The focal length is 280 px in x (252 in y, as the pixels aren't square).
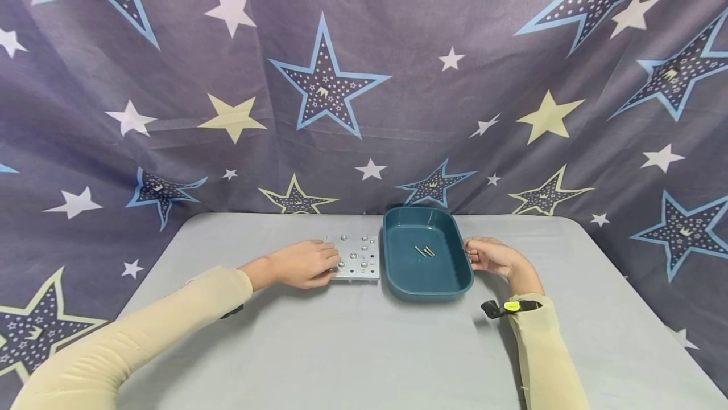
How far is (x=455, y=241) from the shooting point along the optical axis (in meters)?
0.651

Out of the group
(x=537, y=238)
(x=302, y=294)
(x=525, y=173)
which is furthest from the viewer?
(x=537, y=238)

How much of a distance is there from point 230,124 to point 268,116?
0.230 ft

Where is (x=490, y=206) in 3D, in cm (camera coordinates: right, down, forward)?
(30.0, 0.3, 70.5)

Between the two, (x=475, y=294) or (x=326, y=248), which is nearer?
(x=326, y=248)

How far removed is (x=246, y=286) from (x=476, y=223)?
574 millimetres

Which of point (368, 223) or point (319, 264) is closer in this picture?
point (319, 264)

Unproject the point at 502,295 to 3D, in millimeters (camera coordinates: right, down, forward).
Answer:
(261, 203, 557)

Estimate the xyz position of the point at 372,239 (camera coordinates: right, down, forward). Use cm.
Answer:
(0.0, 8.4, 60.9)

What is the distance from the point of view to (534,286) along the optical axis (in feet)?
1.527

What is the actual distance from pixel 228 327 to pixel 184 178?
34.9 centimetres

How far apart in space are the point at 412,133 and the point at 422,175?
0.135 m

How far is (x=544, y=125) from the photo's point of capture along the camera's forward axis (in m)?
0.551

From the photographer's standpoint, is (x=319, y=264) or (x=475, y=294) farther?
(x=475, y=294)

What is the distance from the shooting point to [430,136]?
50.1 cm

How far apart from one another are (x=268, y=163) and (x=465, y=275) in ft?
1.649

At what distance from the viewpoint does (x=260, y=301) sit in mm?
535

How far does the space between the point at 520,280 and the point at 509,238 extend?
21.8cm

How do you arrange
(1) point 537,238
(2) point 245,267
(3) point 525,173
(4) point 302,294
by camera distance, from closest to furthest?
(2) point 245,267
(4) point 302,294
(3) point 525,173
(1) point 537,238

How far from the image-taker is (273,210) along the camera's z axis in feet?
2.293

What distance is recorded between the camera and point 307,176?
23.40 inches

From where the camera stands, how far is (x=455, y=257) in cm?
61.5

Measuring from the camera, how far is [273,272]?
451 mm
